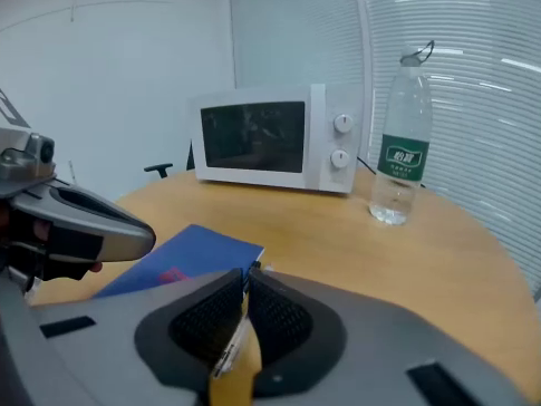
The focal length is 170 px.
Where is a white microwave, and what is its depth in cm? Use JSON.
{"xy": [297, 138], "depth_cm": 36.5}
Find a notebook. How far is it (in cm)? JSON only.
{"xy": [197, 251], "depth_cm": 24.0}
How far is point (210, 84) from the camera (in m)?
1.386
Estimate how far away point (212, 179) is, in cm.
48.3
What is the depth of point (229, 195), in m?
0.422
